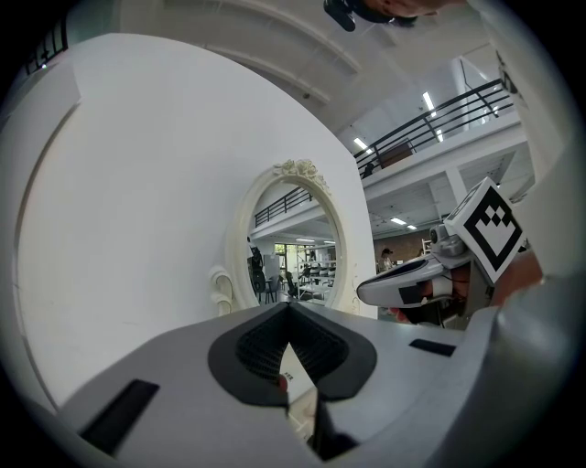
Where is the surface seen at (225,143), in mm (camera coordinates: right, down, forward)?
(-237, -329, 424)

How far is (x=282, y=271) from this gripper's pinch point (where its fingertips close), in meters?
0.347

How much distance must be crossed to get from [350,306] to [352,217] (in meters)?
0.491

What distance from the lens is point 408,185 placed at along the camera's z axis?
2.038 metres

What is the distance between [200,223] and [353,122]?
5324 millimetres

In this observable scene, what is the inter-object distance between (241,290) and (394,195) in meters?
3.523

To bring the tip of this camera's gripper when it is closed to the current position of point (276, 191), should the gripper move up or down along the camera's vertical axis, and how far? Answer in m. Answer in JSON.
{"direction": "up", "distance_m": 0.204}

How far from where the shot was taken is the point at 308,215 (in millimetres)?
570

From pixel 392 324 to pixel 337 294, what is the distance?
22.06 inches

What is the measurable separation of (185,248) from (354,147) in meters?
6.310

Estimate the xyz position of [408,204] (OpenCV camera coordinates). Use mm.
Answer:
(3463, -851, 3297)

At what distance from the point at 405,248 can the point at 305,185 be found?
23.058 feet

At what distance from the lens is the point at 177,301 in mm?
284

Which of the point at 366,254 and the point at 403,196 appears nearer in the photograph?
the point at 366,254

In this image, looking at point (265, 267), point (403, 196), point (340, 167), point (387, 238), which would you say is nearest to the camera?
point (265, 267)

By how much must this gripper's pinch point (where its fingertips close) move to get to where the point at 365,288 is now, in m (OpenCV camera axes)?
(0.089, 0.019, 0.050)

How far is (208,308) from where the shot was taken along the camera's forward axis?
0.319 metres

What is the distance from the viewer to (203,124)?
386 millimetres

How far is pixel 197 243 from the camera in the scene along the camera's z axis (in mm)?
336

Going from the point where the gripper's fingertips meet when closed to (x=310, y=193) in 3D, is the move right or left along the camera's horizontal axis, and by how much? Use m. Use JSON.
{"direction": "right", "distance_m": 0.080}

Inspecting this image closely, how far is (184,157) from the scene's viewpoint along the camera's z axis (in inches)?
13.41

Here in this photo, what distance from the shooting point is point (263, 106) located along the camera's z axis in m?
0.575

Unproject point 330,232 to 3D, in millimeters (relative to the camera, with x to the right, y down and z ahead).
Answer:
(184, -2, 635)

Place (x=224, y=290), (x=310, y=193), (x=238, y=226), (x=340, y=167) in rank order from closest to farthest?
(x=224, y=290), (x=238, y=226), (x=310, y=193), (x=340, y=167)

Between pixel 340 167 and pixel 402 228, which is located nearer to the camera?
pixel 340 167

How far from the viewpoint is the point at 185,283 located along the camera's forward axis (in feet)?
0.996

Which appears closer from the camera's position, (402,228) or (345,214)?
(345,214)
